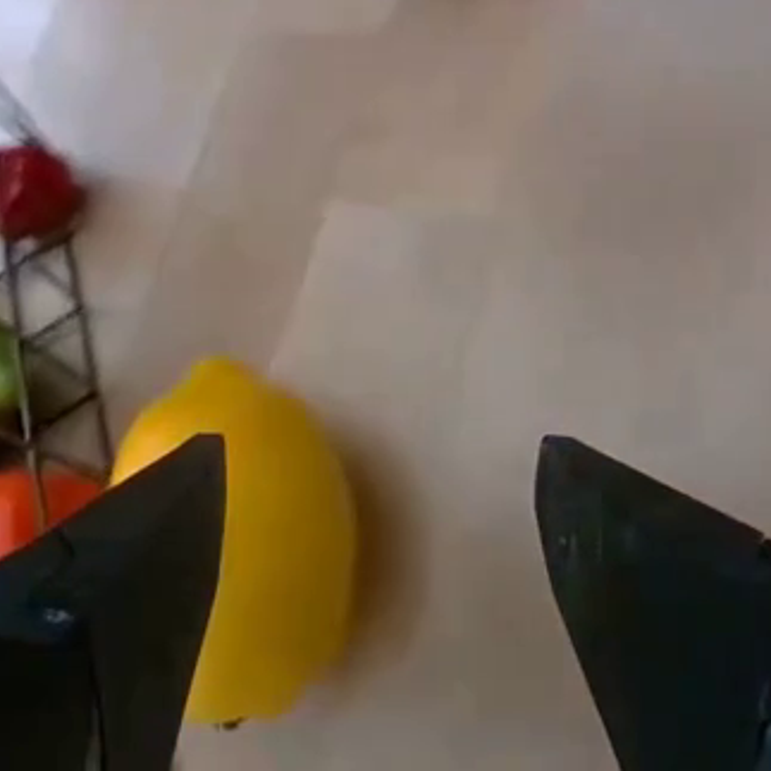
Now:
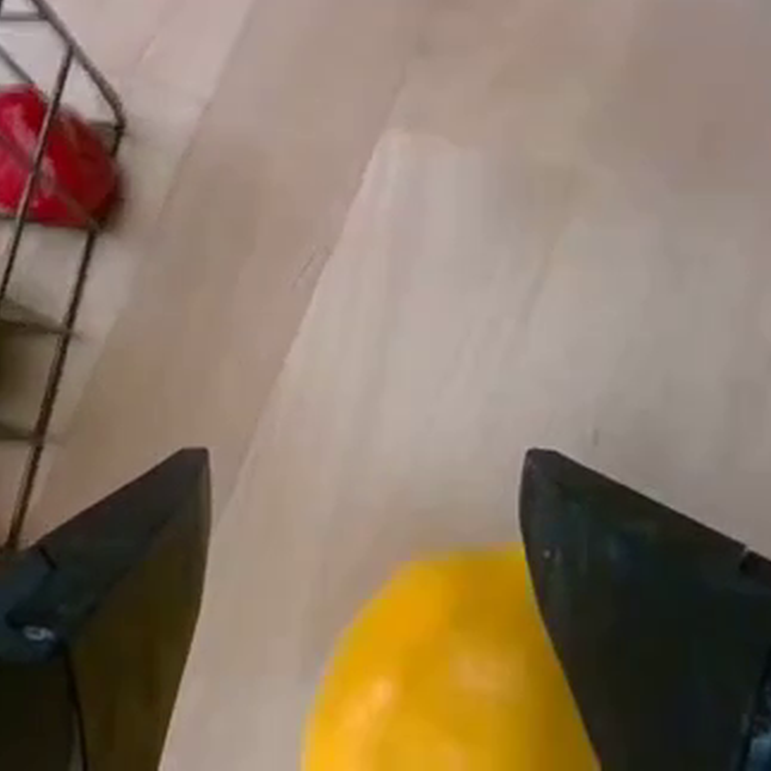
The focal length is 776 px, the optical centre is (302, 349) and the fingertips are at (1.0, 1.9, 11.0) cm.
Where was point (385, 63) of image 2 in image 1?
[329, 147]
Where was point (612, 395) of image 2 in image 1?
[546, 411]
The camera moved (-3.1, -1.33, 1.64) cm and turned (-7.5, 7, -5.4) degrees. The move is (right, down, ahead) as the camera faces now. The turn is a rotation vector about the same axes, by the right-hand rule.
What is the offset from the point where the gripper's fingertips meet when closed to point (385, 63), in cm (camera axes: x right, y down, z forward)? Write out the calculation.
In image 1: (329, 147)
Lens distortion: small
Without the rotation = (329, 147) rotated by (7.5, -7, 5.4) degrees = (258, 33)
Disparity in x = 258 - 385 = -127 px
Pixels from centre = 258 - 302 = -44 px
Depth = (focal length * move right - pixels from centre * move ahead) / disparity = (776 * (-3.1) - (-44) * 1.64) / (-127) = (-2405.6 - (-72.16)) / (-127) = -2333.44 / (-127) = 18.4 cm
Right of the camera = (x - centre x) * depth / focal length = (385 - 302) * 18.4 / 776 = 2.0 cm
Down from the camera = (y - centre y) * depth / focal length = (63 - 349) * 18.4 / 776 = -6.8 cm
From the fingertips = (right, down, depth) - fingertips = (2.0, -6.8, 18.4) - (1.0, 1.9, 11.0) = (1.0, -8.7, 7.4) cm
Between the fingers? no
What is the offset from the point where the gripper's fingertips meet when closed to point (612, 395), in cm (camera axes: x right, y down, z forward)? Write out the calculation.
In image 1: (546, 411)
Lens distortion: small
Without the rotation = (546, 411) rotated by (7.5, -7, 5.4) degrees = (443, 327)
Disparity in x = 443 - 612 = -169 px
Pixels from centre = 443 - 302 = 141 px
Depth = (focal length * move right - pixels from centre * move ahead) / disparity = (776 * (-3.1) - 141 * 1.64) / (-169) = (-2405.6 - 231.24) / (-169) = -2636.84 / (-169) = 15.6 cm
Right of the camera = (x - centre x) * depth / focal length = (612 - 302) * 15.6 / 776 = 6.2 cm
Down from the camera = (y - centre y) * depth / focal length = (395 - 349) * 15.6 / 776 = 0.9 cm
From the fingertips = (right, down, depth) - fingertips = (6.2, 0.9, 15.6) - (1.0, 1.9, 11.0) = (5.2, -1.0, 4.6) cm
Between the fingers? no
